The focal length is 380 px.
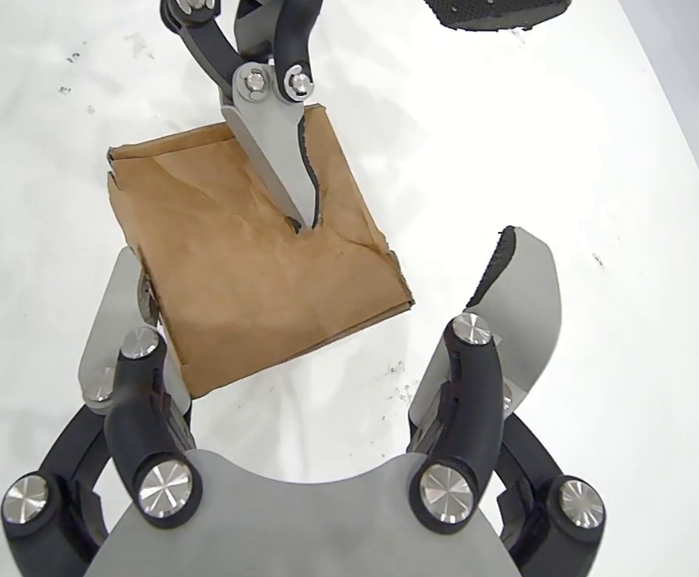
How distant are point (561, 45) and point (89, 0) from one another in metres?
0.334

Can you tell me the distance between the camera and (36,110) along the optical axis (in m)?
0.174

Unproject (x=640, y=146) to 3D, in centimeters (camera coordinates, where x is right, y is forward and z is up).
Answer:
(22.9, 29.5, 11.0)

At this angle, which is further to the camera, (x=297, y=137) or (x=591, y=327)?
(x=591, y=327)

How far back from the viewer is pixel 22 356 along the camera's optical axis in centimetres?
16.8

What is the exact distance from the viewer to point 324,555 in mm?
58

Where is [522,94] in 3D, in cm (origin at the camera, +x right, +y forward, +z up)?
(12.3, 26.6, 13.9)

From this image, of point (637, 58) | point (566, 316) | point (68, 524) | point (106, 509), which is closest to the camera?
point (68, 524)

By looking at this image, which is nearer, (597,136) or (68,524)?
(68,524)

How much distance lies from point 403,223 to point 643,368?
0.199 metres

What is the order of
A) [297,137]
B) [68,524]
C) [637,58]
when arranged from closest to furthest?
[68,524] < [297,137] < [637,58]

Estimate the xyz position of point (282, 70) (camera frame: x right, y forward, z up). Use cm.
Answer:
(-1.9, 9.5, 5.8)

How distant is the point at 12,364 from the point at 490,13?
256 mm

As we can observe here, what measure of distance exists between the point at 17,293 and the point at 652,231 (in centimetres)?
40.6

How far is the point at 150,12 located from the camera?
7.60 inches

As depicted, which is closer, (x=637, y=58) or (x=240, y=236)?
(x=240, y=236)

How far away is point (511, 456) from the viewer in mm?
84

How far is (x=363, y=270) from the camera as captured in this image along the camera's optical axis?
13.6cm

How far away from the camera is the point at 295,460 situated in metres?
0.201

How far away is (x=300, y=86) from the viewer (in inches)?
3.82

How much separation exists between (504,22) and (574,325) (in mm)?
195

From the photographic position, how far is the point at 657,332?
0.925ft

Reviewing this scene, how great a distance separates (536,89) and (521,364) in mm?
267
